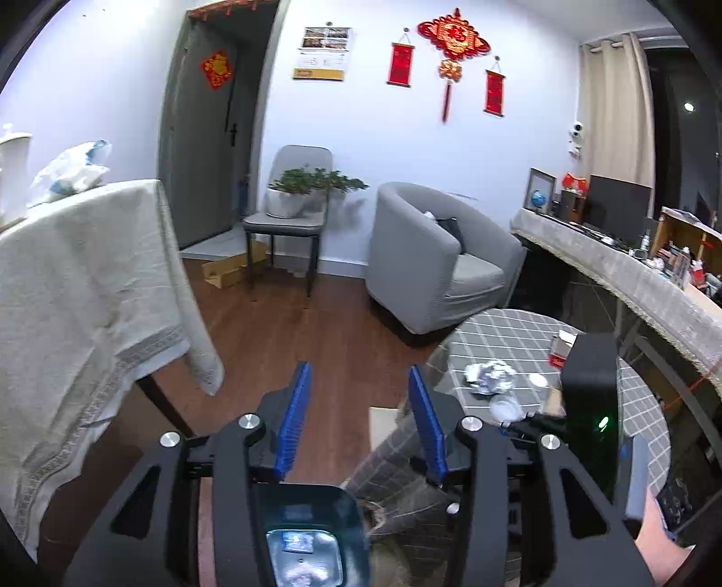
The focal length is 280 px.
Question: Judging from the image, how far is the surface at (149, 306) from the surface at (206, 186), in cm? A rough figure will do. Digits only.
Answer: 228

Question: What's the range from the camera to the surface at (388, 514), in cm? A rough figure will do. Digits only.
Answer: 44

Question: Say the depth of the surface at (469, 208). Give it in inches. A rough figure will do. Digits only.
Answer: 59

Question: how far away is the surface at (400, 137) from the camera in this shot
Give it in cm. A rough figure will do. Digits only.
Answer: 146

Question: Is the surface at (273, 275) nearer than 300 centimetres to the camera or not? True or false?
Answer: True.

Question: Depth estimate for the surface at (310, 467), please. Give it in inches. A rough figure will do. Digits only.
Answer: 27

